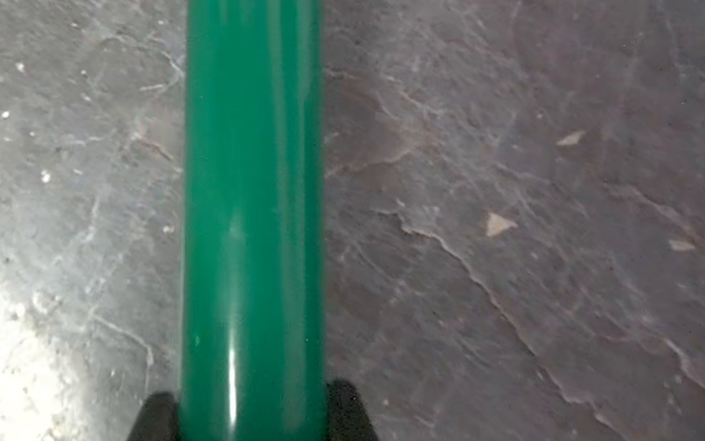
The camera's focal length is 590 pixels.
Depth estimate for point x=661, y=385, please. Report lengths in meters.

about 0.152 m

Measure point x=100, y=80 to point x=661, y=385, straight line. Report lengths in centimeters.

about 13.8 cm

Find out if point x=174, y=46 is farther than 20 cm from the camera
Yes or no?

no

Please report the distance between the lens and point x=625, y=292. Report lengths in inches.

about 5.8 in

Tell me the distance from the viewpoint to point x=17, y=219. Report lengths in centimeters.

about 11.4 cm

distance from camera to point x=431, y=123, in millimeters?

about 133 mm

